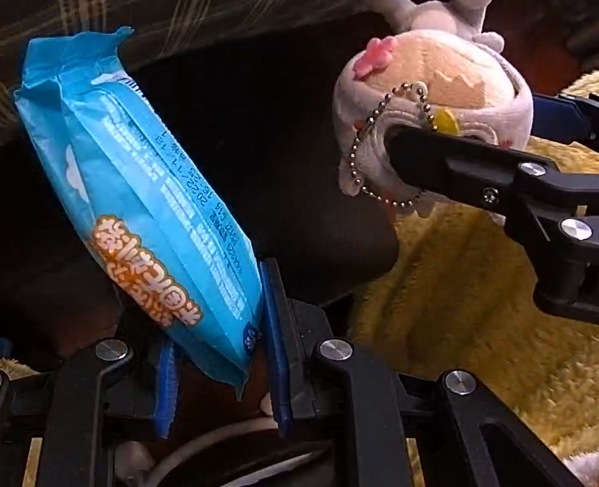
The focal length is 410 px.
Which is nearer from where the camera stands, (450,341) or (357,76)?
(357,76)

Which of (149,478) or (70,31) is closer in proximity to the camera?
(70,31)

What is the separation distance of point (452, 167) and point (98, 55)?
0.092 m

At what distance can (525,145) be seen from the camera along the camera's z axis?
5.07 inches

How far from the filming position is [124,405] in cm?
6.9

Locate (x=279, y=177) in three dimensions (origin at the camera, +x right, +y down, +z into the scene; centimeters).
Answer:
(-1.9, -6.3, 39.2)

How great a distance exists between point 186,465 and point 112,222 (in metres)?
0.387

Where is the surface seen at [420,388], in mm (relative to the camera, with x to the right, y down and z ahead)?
(26, 31, 82)

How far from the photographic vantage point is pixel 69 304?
372 millimetres

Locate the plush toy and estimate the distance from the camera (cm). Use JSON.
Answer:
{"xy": [438, 86], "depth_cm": 11.9}

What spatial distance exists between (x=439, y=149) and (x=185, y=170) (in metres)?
0.073

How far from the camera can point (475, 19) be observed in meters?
0.157

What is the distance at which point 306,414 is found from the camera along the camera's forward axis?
0.073 metres

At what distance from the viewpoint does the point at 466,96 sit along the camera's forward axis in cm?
11.6

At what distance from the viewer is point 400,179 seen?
0.135 m

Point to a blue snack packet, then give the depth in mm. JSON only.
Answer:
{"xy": [144, 206], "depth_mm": 67}

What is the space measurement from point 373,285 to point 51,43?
1.039 feet

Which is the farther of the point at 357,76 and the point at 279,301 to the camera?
the point at 357,76

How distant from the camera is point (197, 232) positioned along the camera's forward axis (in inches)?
3.06
